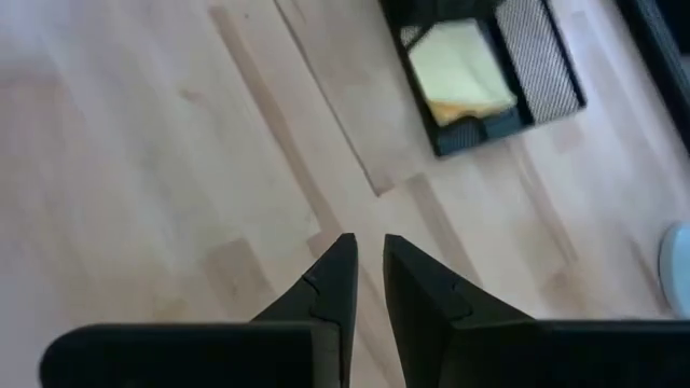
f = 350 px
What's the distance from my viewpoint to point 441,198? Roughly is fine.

roughly 0.25 m

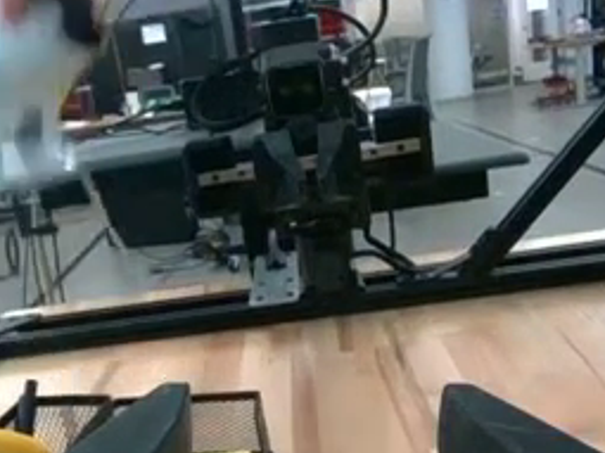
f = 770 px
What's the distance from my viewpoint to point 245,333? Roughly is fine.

roughly 0.75 m

